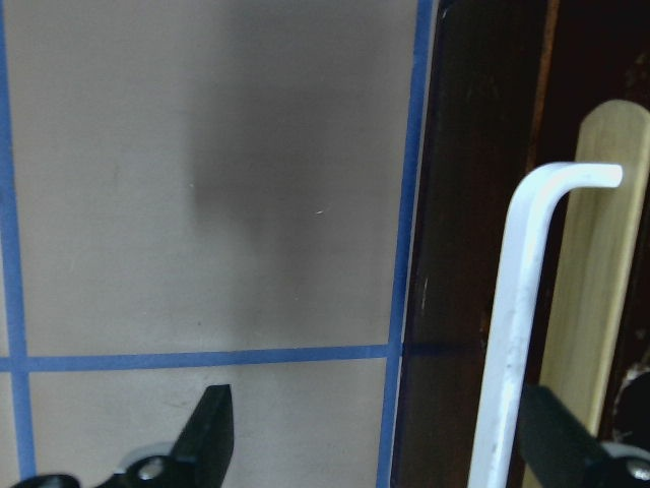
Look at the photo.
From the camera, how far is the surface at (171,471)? The depth is 10.3 cm.
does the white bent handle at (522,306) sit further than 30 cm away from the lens no
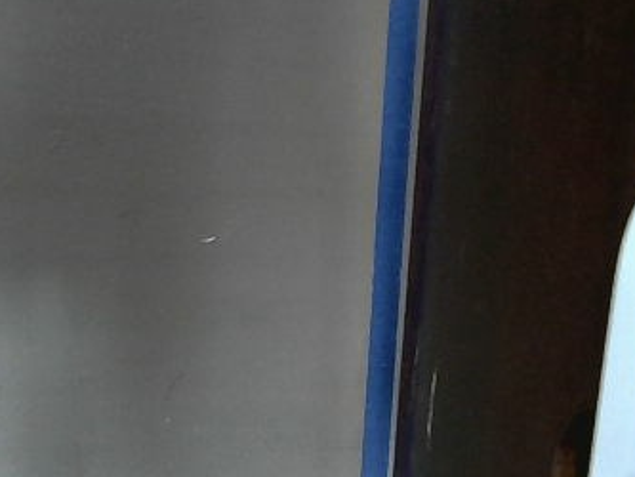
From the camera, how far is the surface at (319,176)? The depth is 28.0 cm.
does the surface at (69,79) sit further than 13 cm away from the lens yes
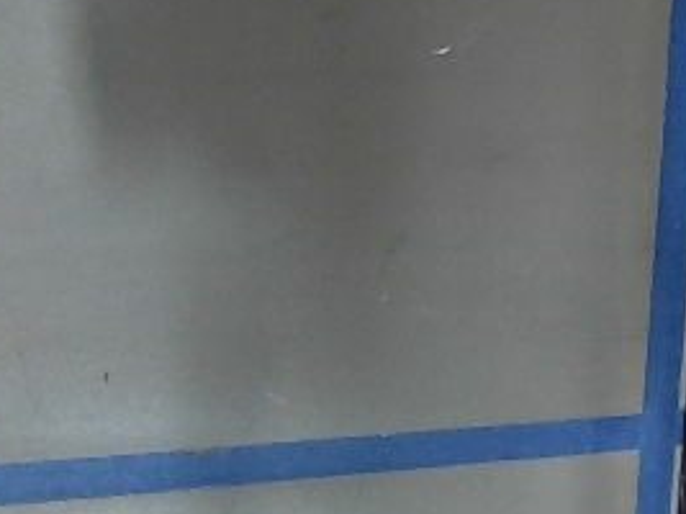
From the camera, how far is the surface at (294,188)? The depth is 27.1 cm.
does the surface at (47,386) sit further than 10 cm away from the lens yes
